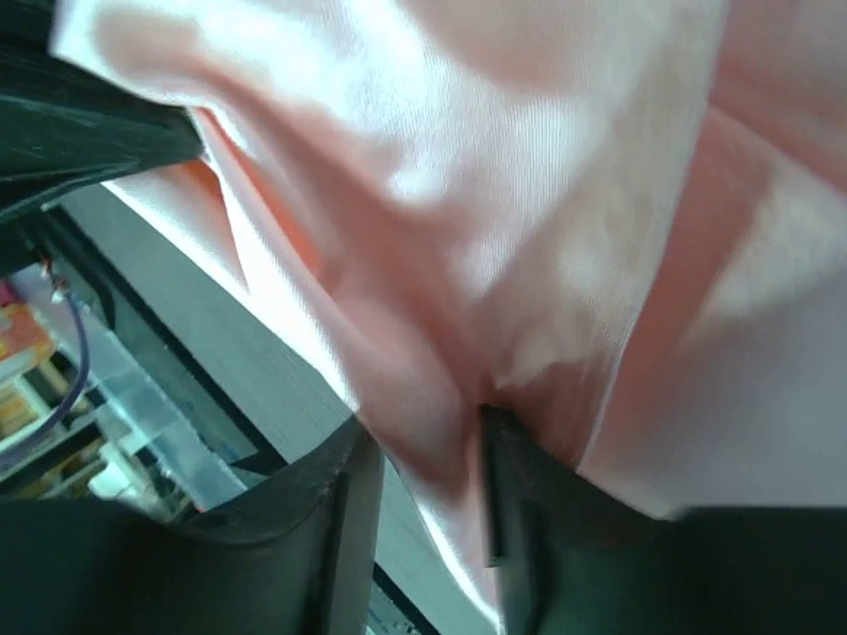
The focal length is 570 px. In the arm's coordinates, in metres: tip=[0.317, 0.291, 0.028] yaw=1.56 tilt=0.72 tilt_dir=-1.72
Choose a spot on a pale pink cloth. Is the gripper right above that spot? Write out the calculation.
Pale pink cloth: pixel (613, 219)
Going straight down, the gripper lands at: (466, 388)
Gap right in the image ≈ 0.030 m
Gap up in the image ≈ 0.067 m
Image right, in the arm's axes = (cos(yaw), sin(yaw)) = (cos(1.56), sin(1.56)) = (0.011, 1.000)
Image up, in the arm's axes = (-sin(yaw), cos(yaw)) = (-1.000, 0.011)
Move = gap right × image right + gap up × image up = 0.030 × (0.011, 1.000) + 0.067 × (-1.000, 0.011) = (-0.067, 0.031) m
Goal = tip + move = (0.317, 0.291) + (-0.067, 0.031) = (0.250, 0.322) m
Length of the move = √((-0.067)² + 0.031²) = 0.074 m
Lined up (within 0.02 m)? 0.074 ≥ 0.02, so no
